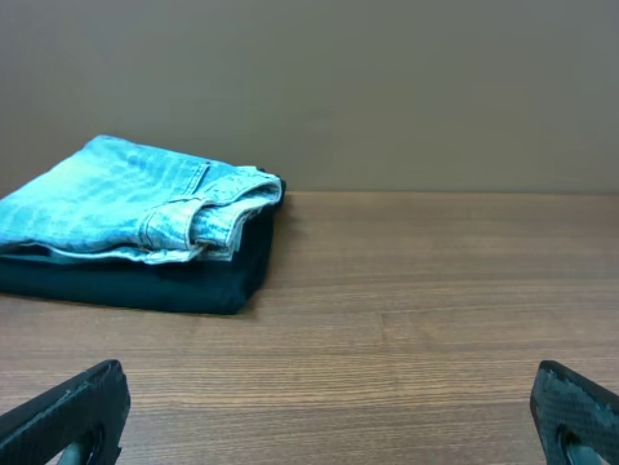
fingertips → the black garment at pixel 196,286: 0.31 meters
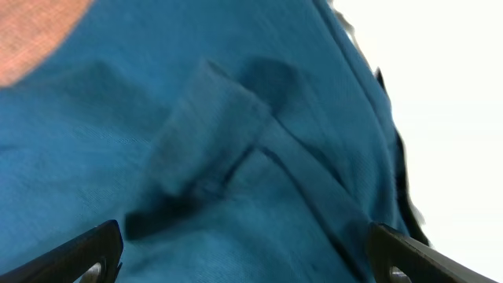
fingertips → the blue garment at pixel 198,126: 0.06 meters
